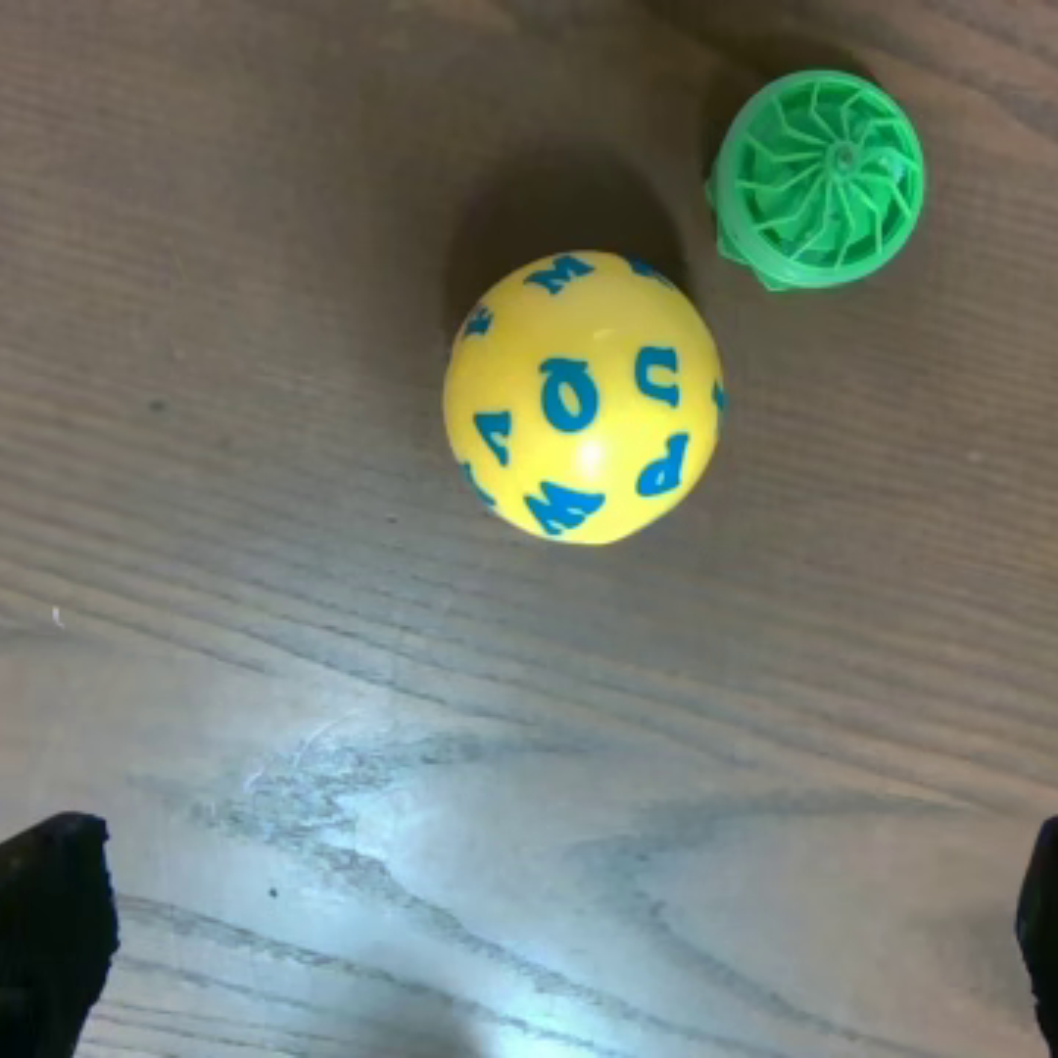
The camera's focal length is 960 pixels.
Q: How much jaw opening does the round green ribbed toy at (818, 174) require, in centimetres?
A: 5.2 centimetres or so.
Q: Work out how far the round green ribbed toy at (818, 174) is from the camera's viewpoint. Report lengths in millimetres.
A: About 227 millimetres from the camera.
